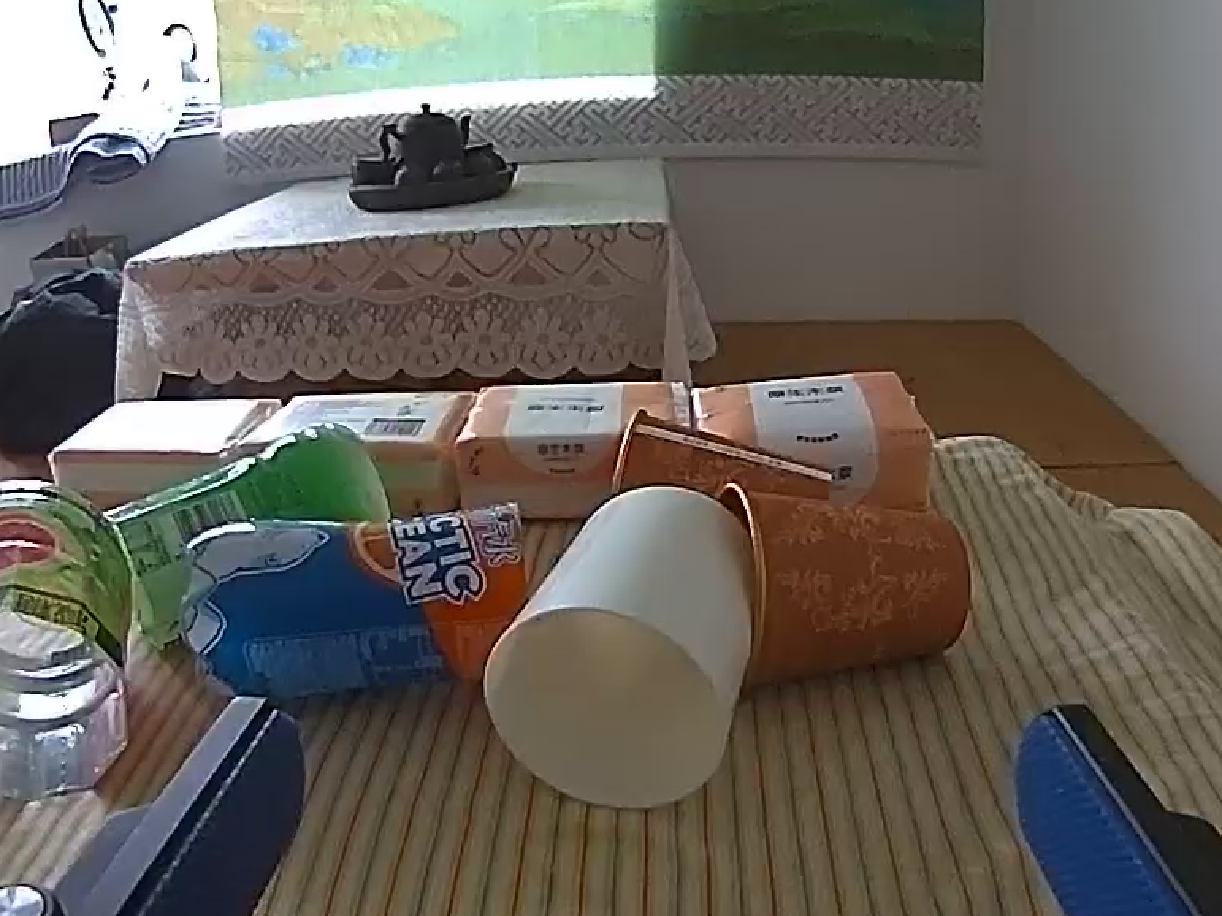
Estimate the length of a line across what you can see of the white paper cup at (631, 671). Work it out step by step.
Physical size ≈ 10.8 cm
Edge pixels: (550, 783), (740, 523)
Apparent size = √((740 − 550)² + (783 − 523)²) = 322 px
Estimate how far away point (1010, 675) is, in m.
0.343
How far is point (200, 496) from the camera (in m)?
0.370
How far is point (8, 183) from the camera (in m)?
1.700
